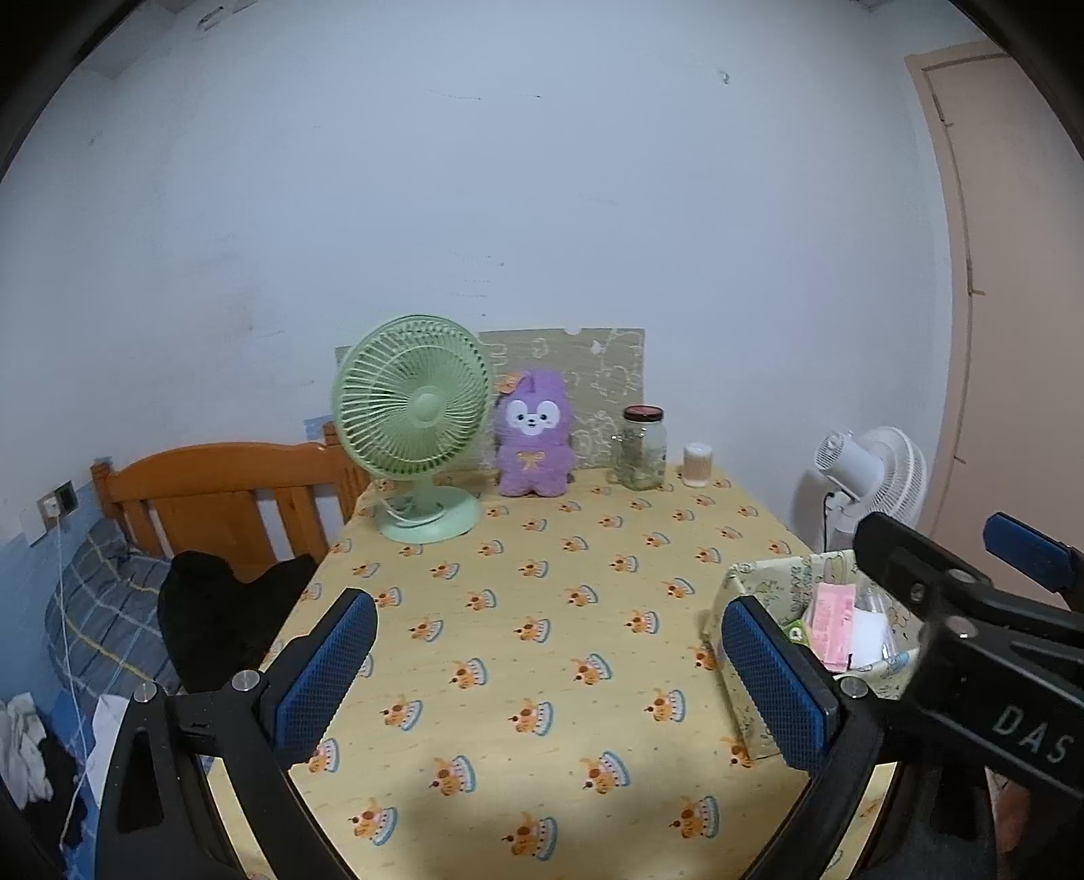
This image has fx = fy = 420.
If I flick the box @ 780,589 sideways toward whichever left-or-right border of the image is closest, does it go left or right?
Answer:
Right.
Taking max over x of the image's centre point and the box @ 780,589, which would be picked, the centre or the object?
Answer:
The object.
